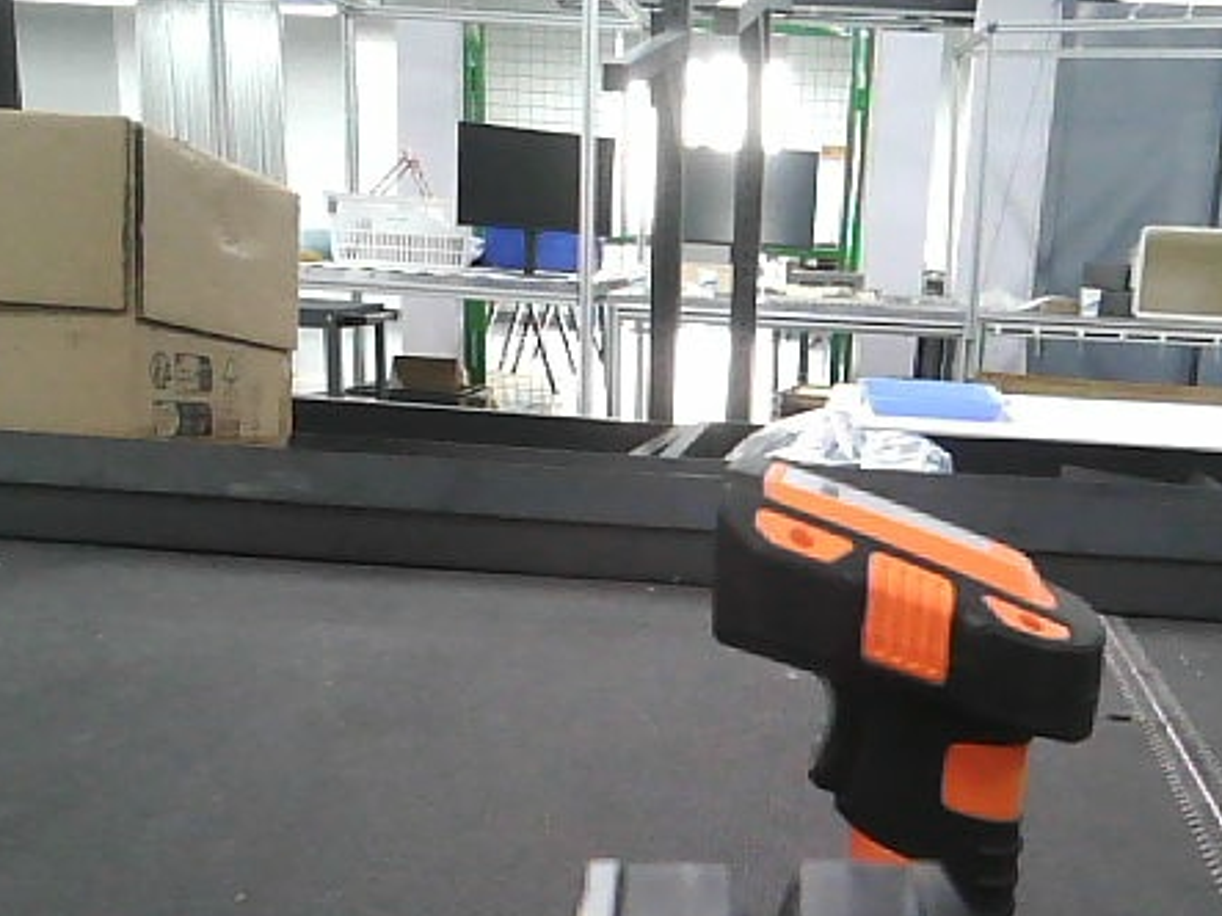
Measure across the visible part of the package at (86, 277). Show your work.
Actual size ≈ 21.6 cm
Edge pixels: (79, 431), (94, 117)
Size in pixels = √((94 - 79)² + (431 - 117)²) = 314 px
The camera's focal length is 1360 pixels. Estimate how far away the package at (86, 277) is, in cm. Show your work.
Distance from the camera = focal length × actual size / size in pixels = 1360 × 21.6 / 314 = 93.6 cm
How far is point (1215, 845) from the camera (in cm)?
57.0
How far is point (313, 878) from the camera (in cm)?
51.1
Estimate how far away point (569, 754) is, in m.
0.637
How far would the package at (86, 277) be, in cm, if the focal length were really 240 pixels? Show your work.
Distance from the camera = focal length × actual size / size in pixels = 240 × 21.6 / 314 = 16.5 cm
